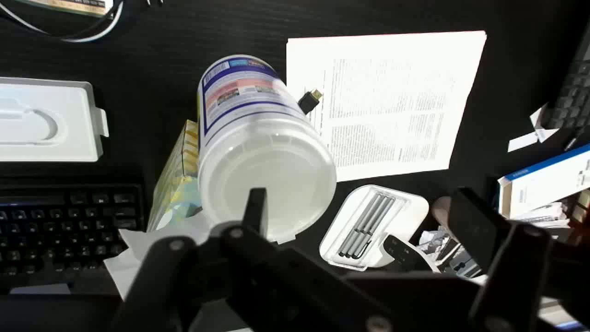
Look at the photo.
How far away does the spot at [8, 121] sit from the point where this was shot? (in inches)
Roughly 14.6 in.
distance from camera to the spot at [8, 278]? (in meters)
0.439 m, roughly.
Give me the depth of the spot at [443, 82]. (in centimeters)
Roughly 48.7 cm.
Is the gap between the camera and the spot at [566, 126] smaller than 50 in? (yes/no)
Yes
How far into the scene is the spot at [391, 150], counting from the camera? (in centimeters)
It's roughly 52.7 cm from the lens.
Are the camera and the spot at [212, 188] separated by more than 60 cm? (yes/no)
No
